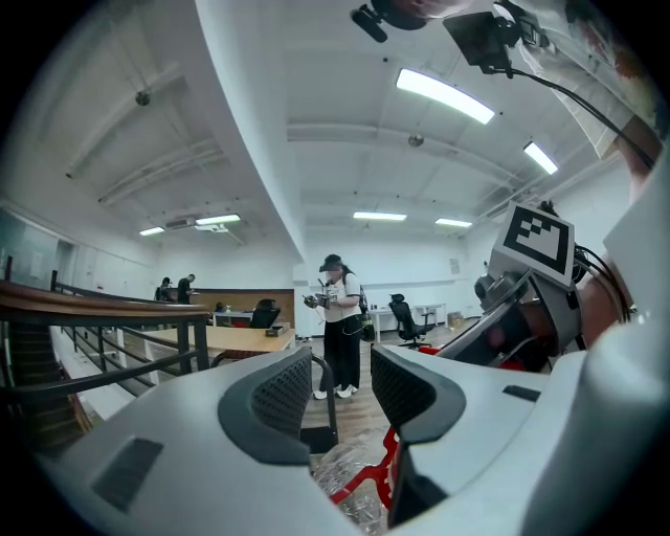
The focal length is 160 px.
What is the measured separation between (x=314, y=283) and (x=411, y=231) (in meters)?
3.366

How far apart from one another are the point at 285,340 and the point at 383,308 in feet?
11.544

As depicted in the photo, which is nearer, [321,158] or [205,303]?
[321,158]

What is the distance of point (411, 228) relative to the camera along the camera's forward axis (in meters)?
4.594

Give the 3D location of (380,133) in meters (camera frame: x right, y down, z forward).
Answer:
(0.600, -2.010, 1.892)

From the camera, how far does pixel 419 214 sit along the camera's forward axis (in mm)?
3734

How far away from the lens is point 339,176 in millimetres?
2845

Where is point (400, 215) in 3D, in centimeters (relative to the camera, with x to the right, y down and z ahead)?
(134.1, -119.5, 330.1)

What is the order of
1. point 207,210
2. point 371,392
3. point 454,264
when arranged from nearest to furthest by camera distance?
point 371,392 < point 207,210 < point 454,264

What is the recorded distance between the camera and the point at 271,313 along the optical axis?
1.941m

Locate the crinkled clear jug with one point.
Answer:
(362, 508)

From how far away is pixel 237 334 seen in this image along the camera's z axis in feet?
3.851

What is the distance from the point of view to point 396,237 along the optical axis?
15.083 feet

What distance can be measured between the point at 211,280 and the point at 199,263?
0.783m

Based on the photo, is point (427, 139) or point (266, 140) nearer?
point (266, 140)

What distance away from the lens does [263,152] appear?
3.921 feet

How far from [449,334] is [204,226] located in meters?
6.434

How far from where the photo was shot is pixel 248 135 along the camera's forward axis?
885mm
